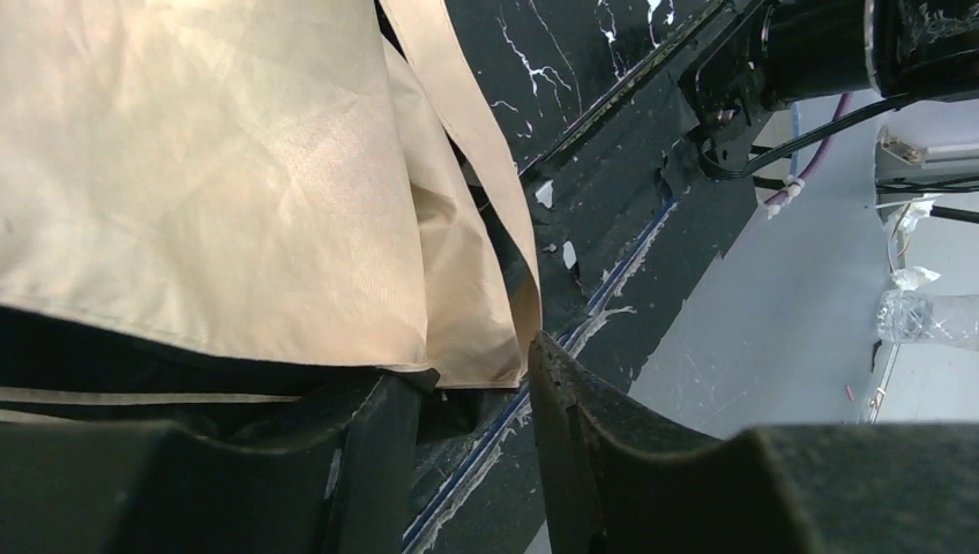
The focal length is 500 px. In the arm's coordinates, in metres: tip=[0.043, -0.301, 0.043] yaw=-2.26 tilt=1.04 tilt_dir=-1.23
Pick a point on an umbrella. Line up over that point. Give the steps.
Umbrella: at (208, 173)
Going straight down, the gripper lands at: (472, 341)
Error right in the image ≈ -0.068 m
Error up in the image ≈ 0.044 m
Image right, in the arm's axes = (cos(yaw), sin(yaw)) = (cos(-2.26), sin(-2.26)) = (-0.636, -0.772)
Image up, in the arm's axes = (-sin(yaw), cos(yaw)) = (0.772, -0.636)
Move = error right × image right + error up × image up = -0.068 × (-0.636, -0.772) + 0.044 × (0.772, -0.636) = (0.077, 0.025) m
Goal = tip + move = (0.043, -0.301) + (0.077, 0.025) = (0.120, -0.276) m
Length of the move = √(0.077² + 0.025²) = 0.081 m
Lined up already (within 0.02 m)? 0.081 ≥ 0.02, so no
